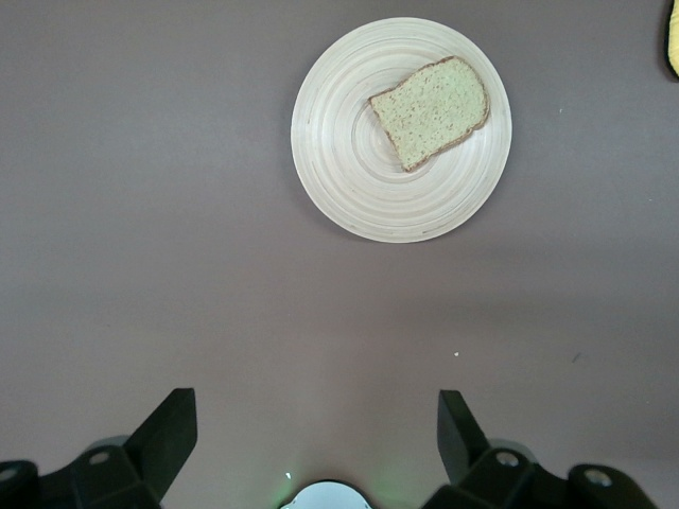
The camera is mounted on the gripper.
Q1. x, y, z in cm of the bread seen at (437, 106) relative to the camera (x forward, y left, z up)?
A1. 56.4, -13.0, 21.0

